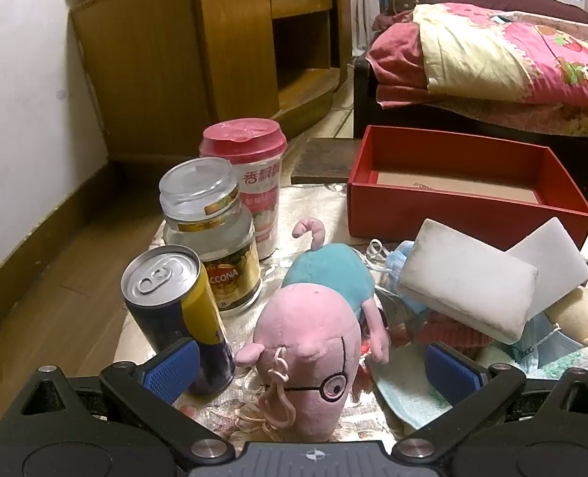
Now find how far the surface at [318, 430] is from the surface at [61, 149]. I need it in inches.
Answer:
~39.0 in
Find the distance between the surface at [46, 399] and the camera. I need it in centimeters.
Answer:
~7.1 cm
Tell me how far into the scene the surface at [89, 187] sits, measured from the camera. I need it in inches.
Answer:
~36.7 in
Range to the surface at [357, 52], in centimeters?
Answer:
~236.9 cm
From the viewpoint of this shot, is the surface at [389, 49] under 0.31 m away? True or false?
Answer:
false
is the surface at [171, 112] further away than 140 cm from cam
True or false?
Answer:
false
